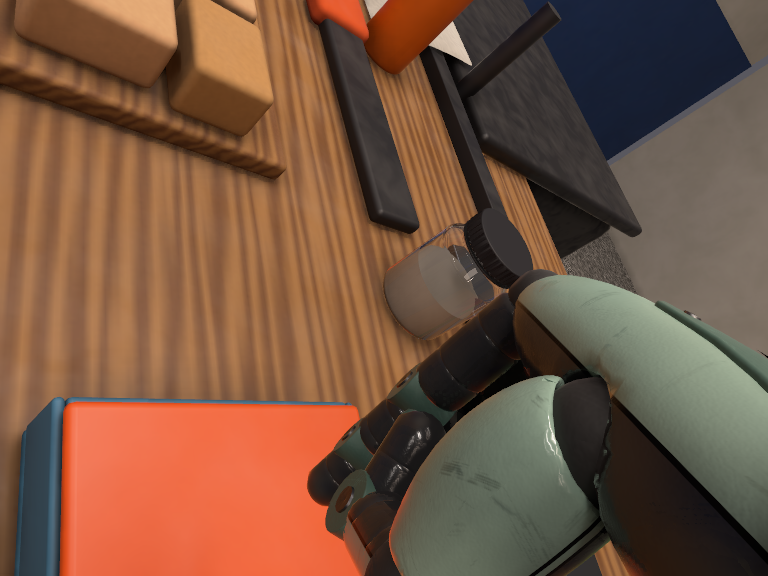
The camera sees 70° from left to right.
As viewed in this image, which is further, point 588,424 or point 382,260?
point 382,260

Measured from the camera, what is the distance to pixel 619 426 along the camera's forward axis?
0.223 ft

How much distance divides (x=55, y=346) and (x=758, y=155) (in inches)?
177.27

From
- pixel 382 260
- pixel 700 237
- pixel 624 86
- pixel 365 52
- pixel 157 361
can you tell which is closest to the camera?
pixel 157 361

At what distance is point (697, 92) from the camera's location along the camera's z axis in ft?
12.767

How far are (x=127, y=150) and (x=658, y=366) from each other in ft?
1.200

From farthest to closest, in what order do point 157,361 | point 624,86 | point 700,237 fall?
point 700,237, point 624,86, point 157,361

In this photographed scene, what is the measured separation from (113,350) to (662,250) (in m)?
4.406

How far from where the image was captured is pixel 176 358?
31.3 cm

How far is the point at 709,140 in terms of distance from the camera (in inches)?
156.81

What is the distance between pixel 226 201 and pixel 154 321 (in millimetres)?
119

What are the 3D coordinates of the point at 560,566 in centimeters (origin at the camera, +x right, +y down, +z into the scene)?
(2.4, 3.8, 7.5)

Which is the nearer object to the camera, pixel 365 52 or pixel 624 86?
pixel 365 52

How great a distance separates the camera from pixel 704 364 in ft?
0.225

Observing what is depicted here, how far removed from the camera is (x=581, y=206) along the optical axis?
1010 mm

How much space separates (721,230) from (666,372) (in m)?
4.437

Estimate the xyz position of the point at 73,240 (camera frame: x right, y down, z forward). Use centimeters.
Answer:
(-17.1, -2.6, 30.4)

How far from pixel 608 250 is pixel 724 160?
0.976m

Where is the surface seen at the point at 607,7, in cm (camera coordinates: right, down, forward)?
(122.9, -154.3, 303.6)

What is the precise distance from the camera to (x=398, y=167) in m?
0.568

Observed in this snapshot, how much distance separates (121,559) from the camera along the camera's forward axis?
0.652ft

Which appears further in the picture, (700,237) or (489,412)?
(700,237)

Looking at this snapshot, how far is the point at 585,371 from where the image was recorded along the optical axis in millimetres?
82
